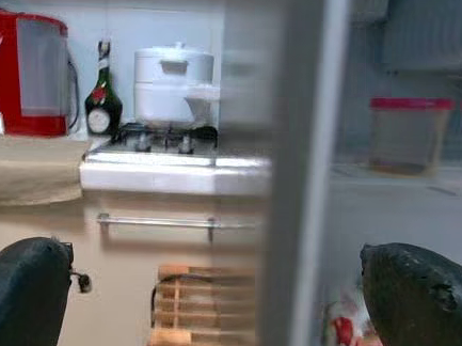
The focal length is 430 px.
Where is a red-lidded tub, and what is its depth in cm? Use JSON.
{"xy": [407, 130], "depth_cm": 36.1}
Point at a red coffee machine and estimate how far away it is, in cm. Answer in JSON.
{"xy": [6, 68], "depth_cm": 93.9}
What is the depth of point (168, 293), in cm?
65.5
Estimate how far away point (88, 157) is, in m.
0.730
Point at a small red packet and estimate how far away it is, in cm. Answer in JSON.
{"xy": [353, 343], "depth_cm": 37.5}
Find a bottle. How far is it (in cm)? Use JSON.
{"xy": [100, 98], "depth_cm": 105.0}
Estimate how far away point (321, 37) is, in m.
0.235
